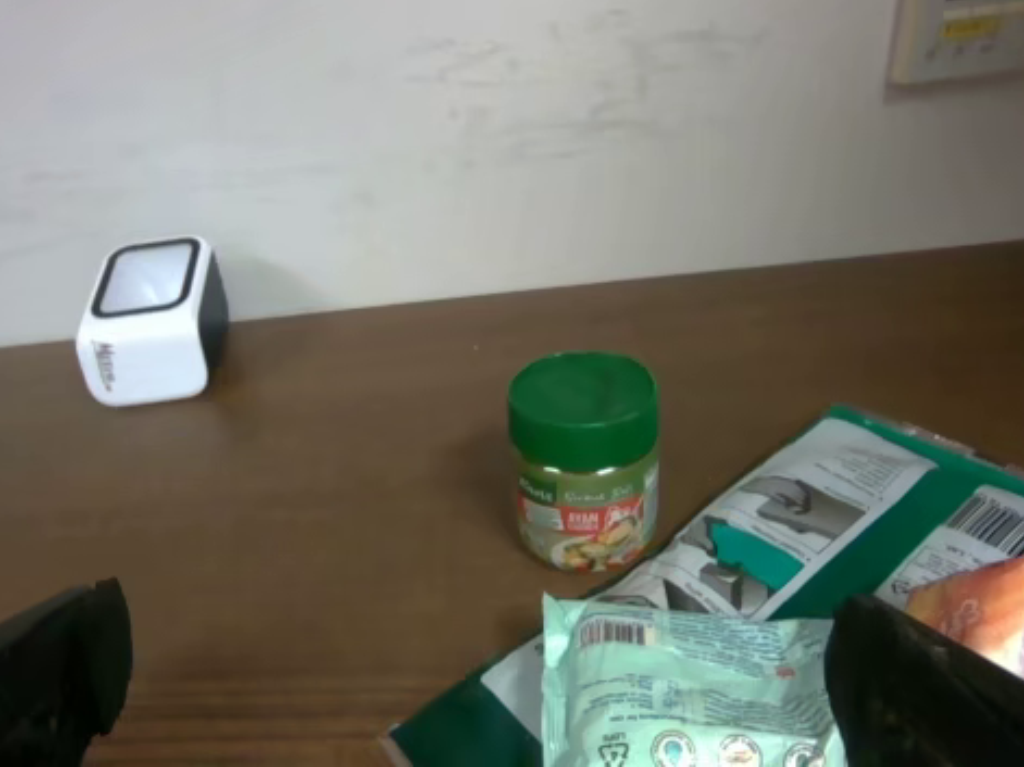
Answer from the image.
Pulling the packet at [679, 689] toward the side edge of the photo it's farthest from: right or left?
left
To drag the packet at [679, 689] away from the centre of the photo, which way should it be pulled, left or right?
right
